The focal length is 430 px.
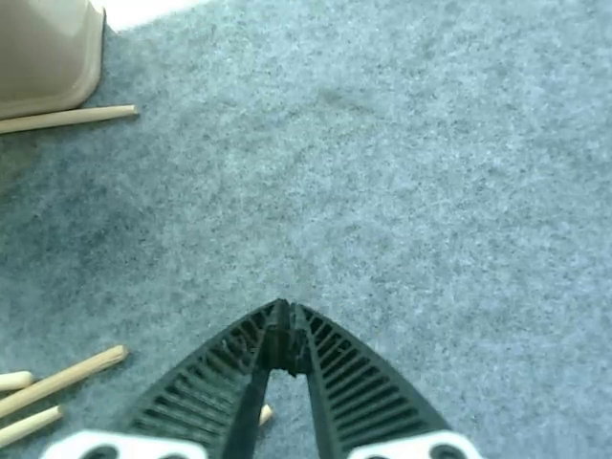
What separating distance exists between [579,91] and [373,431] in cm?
17.2

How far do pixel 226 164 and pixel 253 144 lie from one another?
15 millimetres

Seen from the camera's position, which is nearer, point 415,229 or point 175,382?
point 175,382

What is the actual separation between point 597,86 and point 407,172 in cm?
9.0

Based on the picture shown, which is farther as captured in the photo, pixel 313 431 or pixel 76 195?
pixel 76 195

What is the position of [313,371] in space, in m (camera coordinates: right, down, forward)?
(-0.001, 0.033, 0.101)

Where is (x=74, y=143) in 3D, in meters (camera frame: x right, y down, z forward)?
(-0.107, -0.038, 0.190)

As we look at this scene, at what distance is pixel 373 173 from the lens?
175 mm

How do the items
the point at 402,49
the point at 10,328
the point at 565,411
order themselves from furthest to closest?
1. the point at 402,49
2. the point at 10,328
3. the point at 565,411

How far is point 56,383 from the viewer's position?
150mm

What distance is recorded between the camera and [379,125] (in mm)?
183

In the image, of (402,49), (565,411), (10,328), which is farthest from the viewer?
(402,49)

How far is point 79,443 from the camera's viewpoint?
70 mm

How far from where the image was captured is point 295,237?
0.550 ft

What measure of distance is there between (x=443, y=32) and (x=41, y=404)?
0.222 metres

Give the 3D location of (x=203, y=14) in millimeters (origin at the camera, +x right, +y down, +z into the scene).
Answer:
(-56, -105, 211)

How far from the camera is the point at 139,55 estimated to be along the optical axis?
0.672 feet

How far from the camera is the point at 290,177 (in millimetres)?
177

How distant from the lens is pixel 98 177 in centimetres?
18.3

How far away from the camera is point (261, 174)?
0.585 feet

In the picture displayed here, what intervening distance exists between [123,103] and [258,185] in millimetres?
77

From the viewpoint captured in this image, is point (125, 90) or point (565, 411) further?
point (125, 90)
